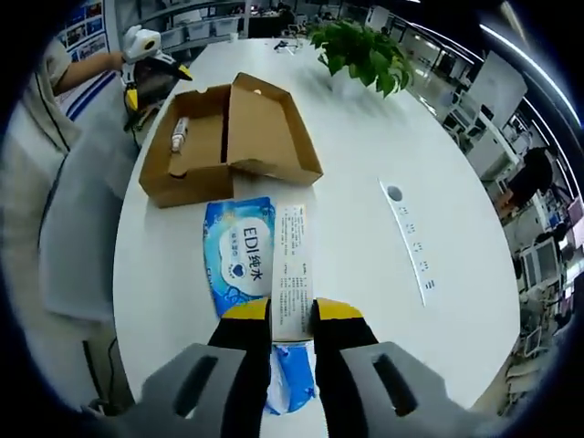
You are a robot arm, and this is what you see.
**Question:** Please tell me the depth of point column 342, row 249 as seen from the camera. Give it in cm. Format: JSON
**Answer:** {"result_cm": 30.9}

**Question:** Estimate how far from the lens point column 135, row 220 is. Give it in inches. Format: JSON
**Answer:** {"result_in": 11.1}

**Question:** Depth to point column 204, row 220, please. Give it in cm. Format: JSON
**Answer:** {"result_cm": 26.5}

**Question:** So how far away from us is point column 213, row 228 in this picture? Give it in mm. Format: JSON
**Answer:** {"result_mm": 266}

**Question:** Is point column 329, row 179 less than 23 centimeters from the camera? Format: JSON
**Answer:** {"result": false}

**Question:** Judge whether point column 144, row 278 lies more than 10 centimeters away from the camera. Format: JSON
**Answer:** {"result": true}

